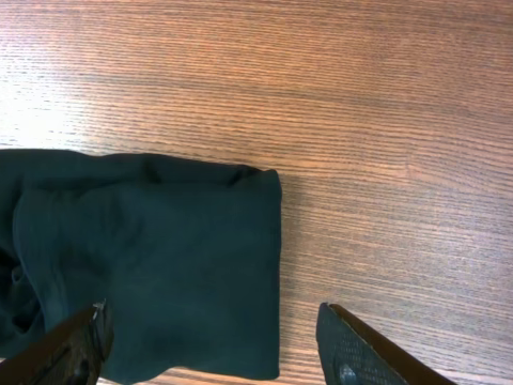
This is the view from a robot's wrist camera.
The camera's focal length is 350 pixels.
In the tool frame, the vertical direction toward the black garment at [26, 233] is down.
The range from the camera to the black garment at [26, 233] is 21.9 centimetres.
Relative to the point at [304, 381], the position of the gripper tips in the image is higher.
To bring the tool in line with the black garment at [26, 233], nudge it left.
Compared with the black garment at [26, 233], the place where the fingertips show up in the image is lower.
